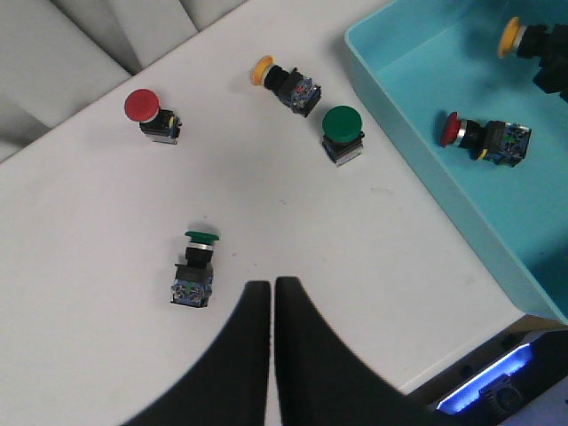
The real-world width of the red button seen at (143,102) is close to 0.038 m.
